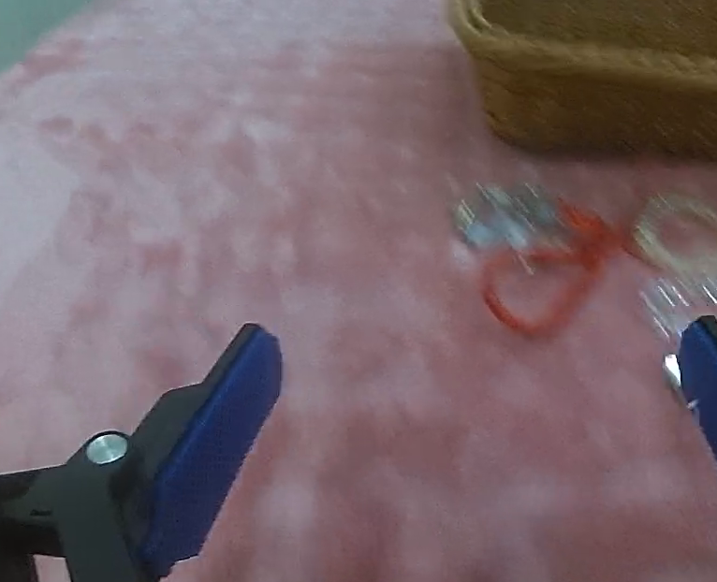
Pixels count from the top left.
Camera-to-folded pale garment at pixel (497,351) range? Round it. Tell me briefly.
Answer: There isn't a folded pale garment in this view.
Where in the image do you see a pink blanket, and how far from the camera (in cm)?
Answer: (155,213), 24cm
